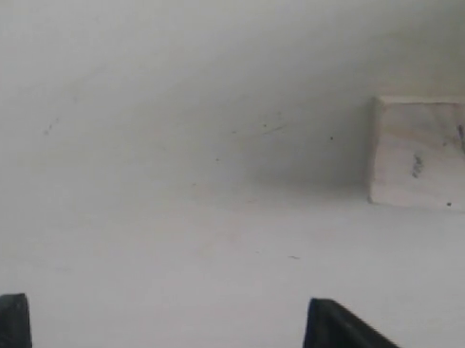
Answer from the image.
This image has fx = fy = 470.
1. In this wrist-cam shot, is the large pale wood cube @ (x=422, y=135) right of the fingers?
Yes
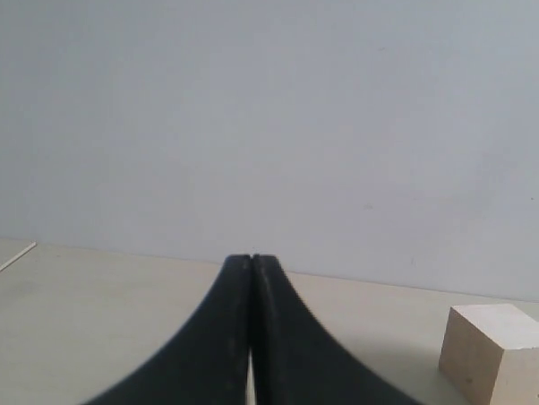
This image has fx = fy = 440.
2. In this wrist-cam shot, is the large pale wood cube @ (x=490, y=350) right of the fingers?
Yes
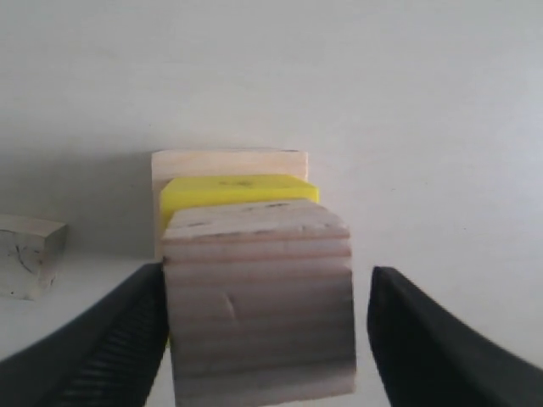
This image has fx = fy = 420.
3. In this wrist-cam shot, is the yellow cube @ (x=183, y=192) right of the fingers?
No
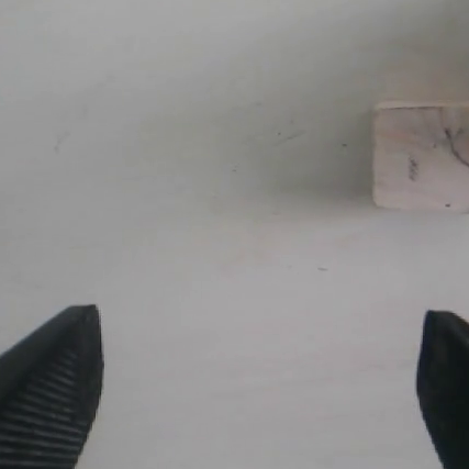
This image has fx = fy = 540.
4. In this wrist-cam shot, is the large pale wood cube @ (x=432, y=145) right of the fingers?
Yes
